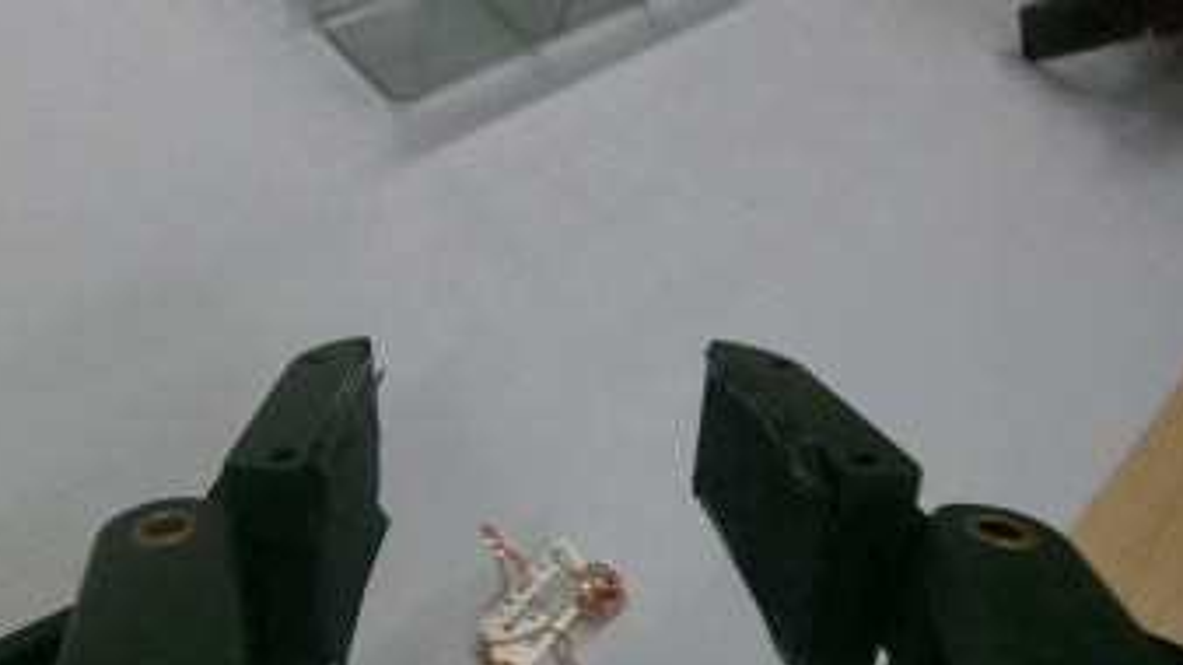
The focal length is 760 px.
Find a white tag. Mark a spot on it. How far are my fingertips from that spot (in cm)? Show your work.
Where the fingertips would meet: at (523, 387), depth ≈ 10.8 cm
White tag: at (537, 603), depth ≈ 17.3 cm
Ahead = object depth - fingertip depth = 17.3 - 10.8 = 6.5 cm
Right of the fingertips ≈ 0.6 cm
Down from the fingertips ≈ 4.6 cm
Distance = √(ahead² + right² + down²) = √(6.5² + 0.6² + 4.6²) = 8.0 cm
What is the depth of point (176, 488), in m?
0.172
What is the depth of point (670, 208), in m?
0.246
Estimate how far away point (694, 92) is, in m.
0.276
